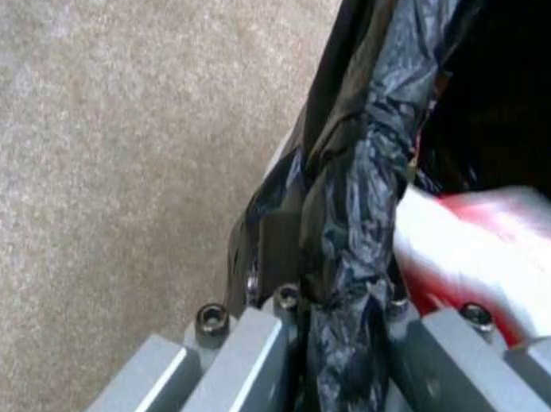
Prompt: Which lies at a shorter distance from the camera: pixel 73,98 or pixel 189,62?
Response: Going with pixel 73,98.

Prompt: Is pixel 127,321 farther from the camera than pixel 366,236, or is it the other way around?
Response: Pixel 127,321 is deeper.

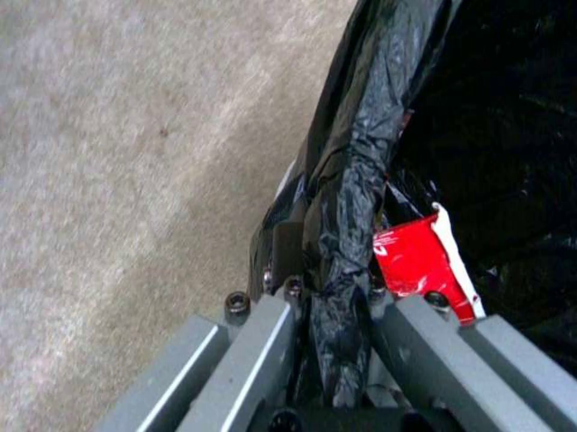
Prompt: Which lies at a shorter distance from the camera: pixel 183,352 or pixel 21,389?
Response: Going with pixel 183,352.

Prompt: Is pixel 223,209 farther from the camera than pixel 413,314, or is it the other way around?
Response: Pixel 223,209 is deeper.

